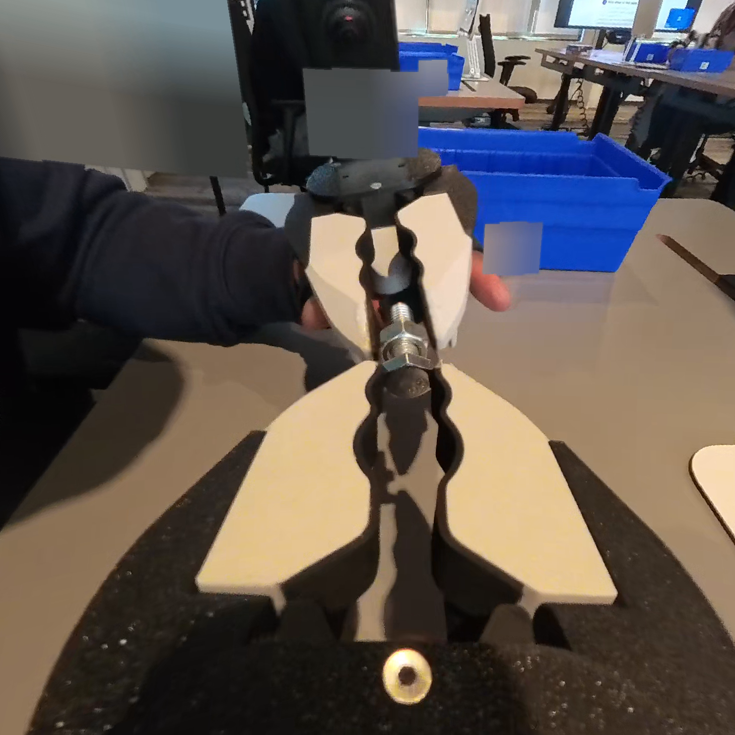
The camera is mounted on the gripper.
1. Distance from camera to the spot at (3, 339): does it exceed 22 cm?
Yes.
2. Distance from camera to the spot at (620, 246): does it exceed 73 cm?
No.
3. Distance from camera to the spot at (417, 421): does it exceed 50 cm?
No.
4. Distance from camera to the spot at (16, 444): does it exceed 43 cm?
No.
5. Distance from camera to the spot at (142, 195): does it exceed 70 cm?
No.
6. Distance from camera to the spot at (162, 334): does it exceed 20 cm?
Yes.
